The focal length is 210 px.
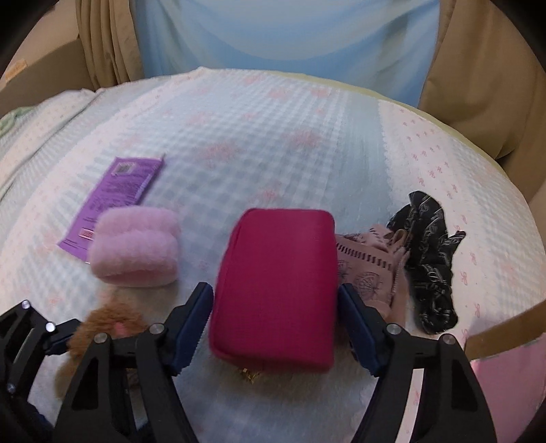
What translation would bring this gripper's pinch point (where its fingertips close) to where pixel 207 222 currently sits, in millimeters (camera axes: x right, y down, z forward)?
(-55, -44, 38)

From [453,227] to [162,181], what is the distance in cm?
32.2

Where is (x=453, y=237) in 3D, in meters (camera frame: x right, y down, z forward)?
(0.149, 0.005, 0.128)

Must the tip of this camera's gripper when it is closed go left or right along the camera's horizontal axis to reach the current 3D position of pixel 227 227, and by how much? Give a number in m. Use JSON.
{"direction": "left", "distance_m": 0.038}

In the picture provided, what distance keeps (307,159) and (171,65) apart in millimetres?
941

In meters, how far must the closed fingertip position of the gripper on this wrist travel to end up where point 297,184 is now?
0.11

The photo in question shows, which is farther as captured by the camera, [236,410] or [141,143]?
[141,143]

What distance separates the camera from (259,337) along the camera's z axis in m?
0.09

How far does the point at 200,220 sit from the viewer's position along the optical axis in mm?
167

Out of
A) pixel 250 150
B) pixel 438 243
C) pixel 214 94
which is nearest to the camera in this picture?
pixel 438 243

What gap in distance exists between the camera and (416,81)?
0.46 m

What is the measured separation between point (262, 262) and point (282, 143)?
0.17m

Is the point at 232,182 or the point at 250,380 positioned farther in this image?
the point at 232,182

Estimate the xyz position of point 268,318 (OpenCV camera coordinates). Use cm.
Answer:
(-0.3, 4.1, 9.2)

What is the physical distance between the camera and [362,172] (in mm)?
210

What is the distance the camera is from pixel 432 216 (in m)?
0.14

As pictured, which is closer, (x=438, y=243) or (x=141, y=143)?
(x=438, y=243)

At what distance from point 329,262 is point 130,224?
0.425 ft

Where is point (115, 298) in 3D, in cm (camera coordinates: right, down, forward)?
(-12.3, 5.2, 12.4)

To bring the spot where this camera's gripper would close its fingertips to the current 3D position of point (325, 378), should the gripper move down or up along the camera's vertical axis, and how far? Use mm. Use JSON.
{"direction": "down", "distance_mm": 56}

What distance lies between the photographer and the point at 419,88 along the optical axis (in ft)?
1.56

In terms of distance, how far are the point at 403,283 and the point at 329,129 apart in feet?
0.74

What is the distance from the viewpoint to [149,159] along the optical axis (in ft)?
0.70

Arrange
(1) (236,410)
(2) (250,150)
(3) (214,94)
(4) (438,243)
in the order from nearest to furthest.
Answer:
(1) (236,410)
(4) (438,243)
(2) (250,150)
(3) (214,94)

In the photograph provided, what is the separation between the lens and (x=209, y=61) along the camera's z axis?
0.62 meters

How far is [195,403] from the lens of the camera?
91 mm

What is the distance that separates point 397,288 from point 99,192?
1.008 ft
